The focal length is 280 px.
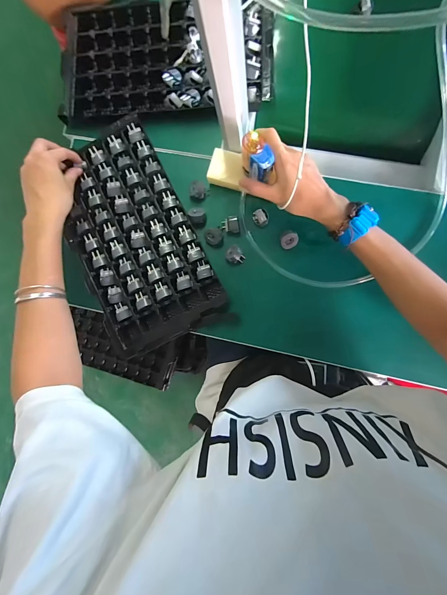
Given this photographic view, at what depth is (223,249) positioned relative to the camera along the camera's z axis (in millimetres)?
454

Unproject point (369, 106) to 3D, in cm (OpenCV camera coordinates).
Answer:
(26.7, -35.1, 47.6)

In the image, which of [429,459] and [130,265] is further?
[130,265]

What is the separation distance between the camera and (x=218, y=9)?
22.0 centimetres

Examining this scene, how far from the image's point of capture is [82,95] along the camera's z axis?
470 mm

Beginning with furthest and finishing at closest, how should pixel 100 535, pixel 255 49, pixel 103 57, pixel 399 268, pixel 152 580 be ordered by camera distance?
pixel 103 57
pixel 255 49
pixel 399 268
pixel 100 535
pixel 152 580

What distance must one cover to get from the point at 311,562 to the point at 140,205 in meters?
0.466

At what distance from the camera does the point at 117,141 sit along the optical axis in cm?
46.0

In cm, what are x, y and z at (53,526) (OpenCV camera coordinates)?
(-12.3, 16.5, 21.3)

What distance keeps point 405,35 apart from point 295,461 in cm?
61.2

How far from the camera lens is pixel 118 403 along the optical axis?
1318 mm

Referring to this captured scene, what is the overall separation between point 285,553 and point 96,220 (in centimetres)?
48.1

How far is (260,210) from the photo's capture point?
1.406 ft

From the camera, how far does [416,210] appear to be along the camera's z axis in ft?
1.387

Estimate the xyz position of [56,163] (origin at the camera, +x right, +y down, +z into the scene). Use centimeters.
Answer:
(-24.3, -19.7, 40.2)

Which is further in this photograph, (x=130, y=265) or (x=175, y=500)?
(x=130, y=265)

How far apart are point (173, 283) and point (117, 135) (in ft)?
0.877

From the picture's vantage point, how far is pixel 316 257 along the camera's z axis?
0.441 meters

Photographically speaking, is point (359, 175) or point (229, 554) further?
point (359, 175)

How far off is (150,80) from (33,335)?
44.7 centimetres

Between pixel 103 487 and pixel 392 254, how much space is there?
404 millimetres

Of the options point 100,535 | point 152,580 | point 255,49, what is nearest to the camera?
point 152,580

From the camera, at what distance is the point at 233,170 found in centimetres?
42.2
